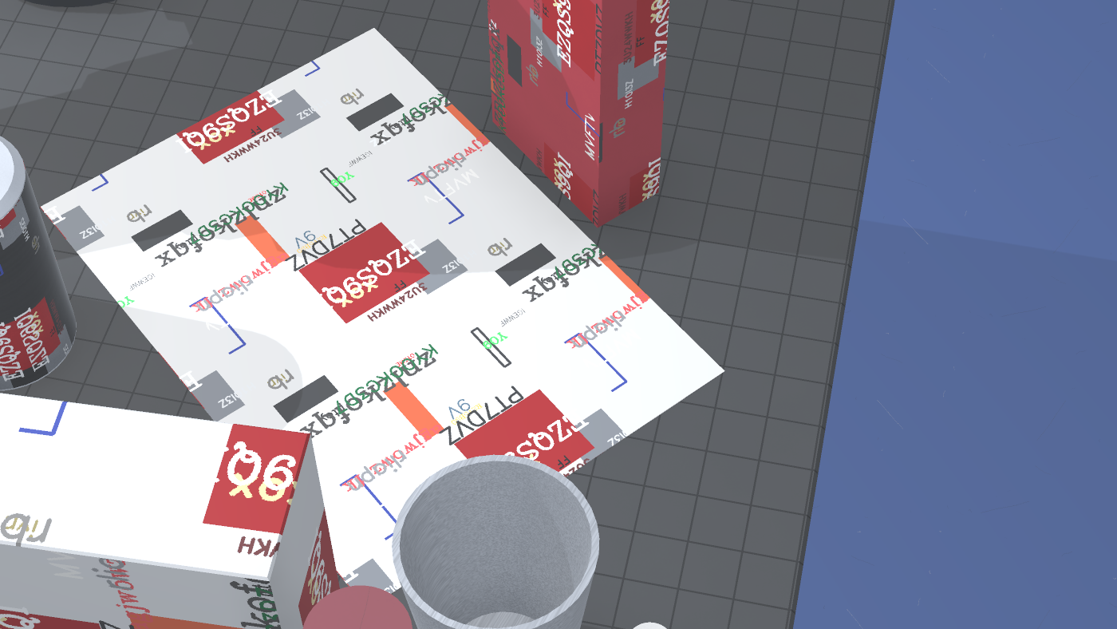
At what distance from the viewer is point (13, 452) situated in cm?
59.7

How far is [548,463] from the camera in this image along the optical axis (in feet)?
3.025

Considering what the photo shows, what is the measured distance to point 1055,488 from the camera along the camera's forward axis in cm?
181.6

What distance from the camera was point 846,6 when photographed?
3.620 feet

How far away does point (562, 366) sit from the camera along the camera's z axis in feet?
3.134

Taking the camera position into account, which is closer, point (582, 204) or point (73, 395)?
point (73, 395)

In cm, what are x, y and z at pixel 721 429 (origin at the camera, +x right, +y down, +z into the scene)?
(7.7, 5.4, 93.3)

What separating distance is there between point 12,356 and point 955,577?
105.8 cm

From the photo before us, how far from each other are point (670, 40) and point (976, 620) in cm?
83.0

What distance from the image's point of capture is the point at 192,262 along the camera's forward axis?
3.264 feet

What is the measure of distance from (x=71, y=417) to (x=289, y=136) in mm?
459

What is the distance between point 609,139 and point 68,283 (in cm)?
28.1

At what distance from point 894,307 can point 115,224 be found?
1.088m

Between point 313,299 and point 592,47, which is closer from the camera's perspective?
point 592,47

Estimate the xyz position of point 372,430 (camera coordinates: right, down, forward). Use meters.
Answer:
(-0.088, 0.055, 0.933)

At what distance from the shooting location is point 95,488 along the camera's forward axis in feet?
1.933

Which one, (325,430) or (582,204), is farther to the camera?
(582,204)

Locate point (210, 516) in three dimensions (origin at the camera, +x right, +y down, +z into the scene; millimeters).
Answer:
(-103, 60, 583)

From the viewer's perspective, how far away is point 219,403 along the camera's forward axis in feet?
3.094

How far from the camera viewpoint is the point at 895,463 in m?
1.834

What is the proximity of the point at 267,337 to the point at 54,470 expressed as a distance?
375mm
